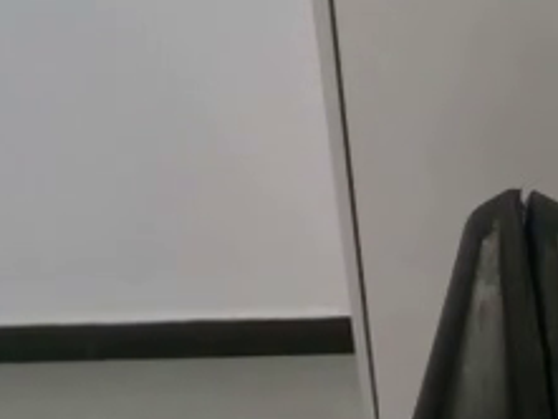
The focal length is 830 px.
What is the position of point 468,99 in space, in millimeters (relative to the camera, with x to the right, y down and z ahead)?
(128, -75, 556)

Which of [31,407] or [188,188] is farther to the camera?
[31,407]

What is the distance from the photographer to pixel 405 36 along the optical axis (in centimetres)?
52.6

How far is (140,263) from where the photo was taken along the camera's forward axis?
1.164 meters

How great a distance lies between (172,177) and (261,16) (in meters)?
0.253

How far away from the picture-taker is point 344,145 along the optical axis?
1.902 ft

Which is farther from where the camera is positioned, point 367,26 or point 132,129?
point 132,129

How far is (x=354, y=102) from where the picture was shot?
22.22 inches

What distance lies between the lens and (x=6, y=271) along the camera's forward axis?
119.4cm

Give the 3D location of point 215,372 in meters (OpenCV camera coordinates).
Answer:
(-0.090, 0.241, 1.258)

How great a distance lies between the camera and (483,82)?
0.545 m

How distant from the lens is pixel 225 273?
1.162 m

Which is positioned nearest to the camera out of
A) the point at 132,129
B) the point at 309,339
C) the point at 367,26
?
the point at 367,26

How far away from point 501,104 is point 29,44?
576 mm

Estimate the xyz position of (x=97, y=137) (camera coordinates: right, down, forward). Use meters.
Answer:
(-0.203, -0.082, 1.026)

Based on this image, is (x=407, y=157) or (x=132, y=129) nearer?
(x=407, y=157)

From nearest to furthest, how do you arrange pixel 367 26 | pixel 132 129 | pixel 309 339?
pixel 367 26 < pixel 132 129 < pixel 309 339

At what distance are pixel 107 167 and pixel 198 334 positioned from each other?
0.309m

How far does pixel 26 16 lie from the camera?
929 mm

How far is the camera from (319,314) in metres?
1.202

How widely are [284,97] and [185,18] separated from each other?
5.22 inches

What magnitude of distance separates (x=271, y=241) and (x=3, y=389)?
47.6 centimetres

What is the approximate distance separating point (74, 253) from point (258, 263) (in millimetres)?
236
